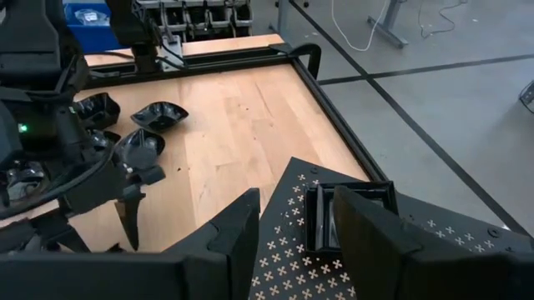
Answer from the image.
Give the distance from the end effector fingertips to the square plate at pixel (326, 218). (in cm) 12.3 centimetres.
